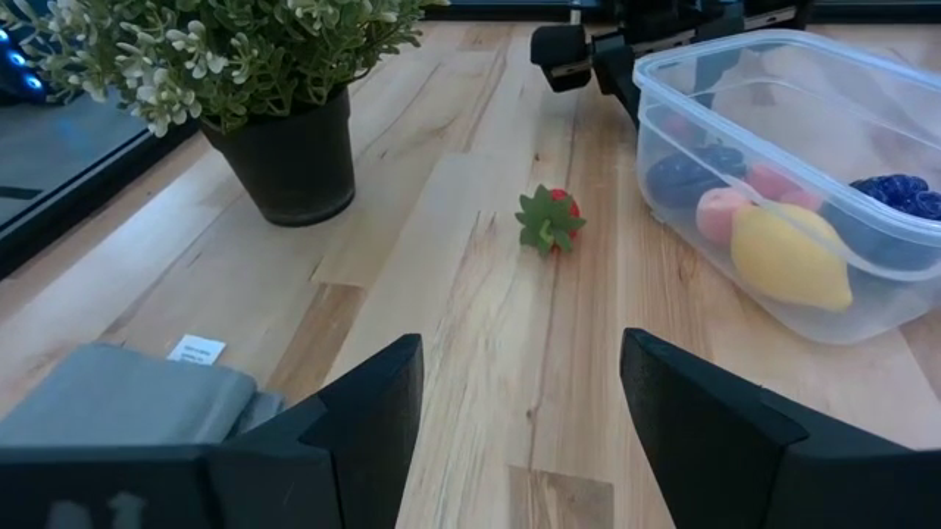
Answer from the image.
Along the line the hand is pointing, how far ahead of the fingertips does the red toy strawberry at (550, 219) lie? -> 160 millimeters
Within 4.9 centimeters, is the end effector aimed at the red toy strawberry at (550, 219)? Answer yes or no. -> yes
